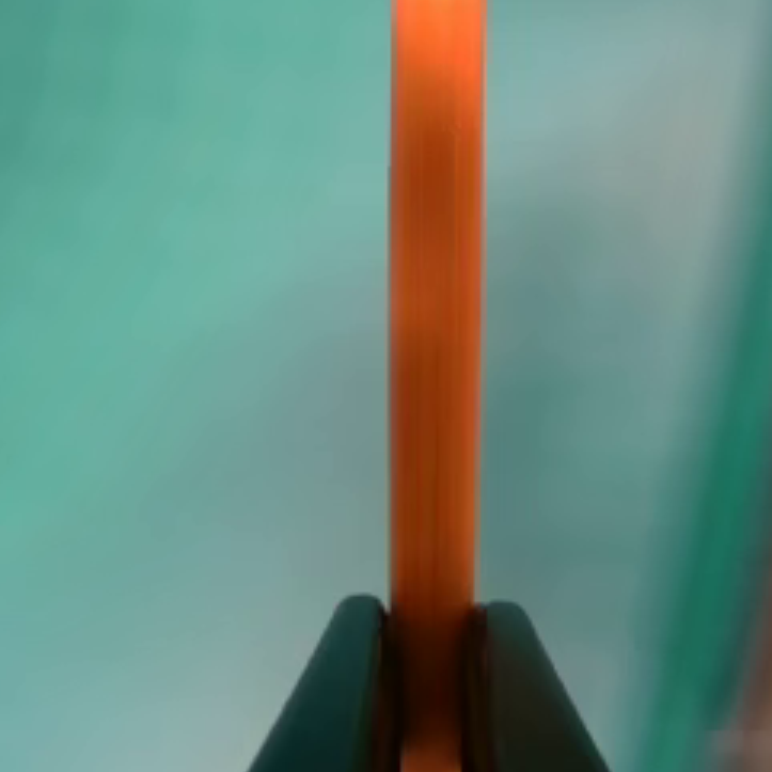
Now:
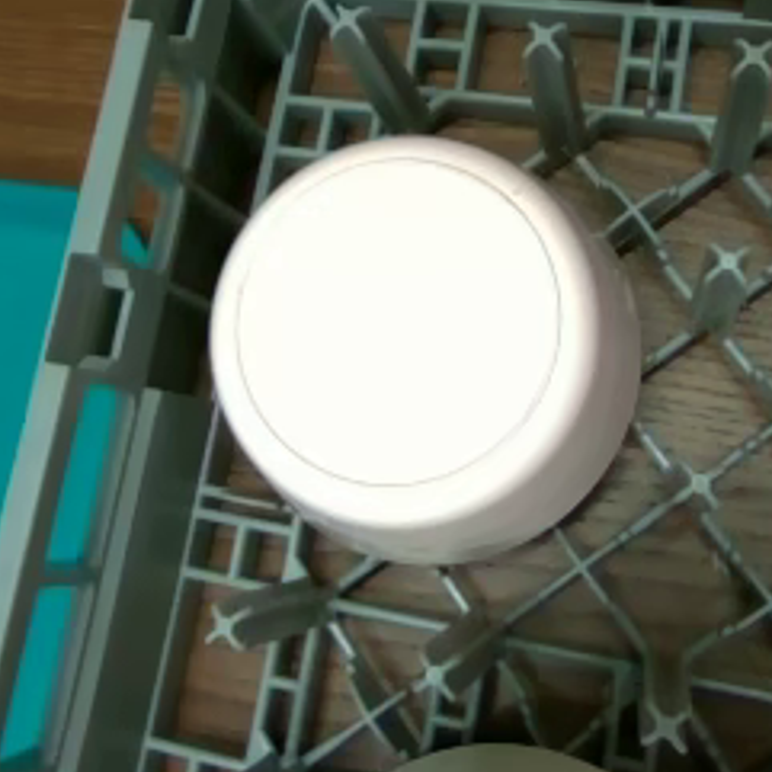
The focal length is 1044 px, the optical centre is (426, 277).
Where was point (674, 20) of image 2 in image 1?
out of view
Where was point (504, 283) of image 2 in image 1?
out of view
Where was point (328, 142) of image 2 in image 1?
out of view
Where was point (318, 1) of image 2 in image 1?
out of view
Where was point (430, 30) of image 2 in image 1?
out of view
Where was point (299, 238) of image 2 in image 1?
out of view
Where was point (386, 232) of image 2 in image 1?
out of view
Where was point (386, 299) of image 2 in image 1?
out of view
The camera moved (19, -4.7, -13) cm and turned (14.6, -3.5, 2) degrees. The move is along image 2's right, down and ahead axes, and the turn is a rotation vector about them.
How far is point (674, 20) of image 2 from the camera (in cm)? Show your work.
Same point in image 1: out of view, so can't triangulate
Estimated depth ≈ 33.8 cm
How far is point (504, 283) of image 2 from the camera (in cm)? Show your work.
Same point in image 1: out of view, so can't triangulate
Estimated depth ≈ 25.0 cm
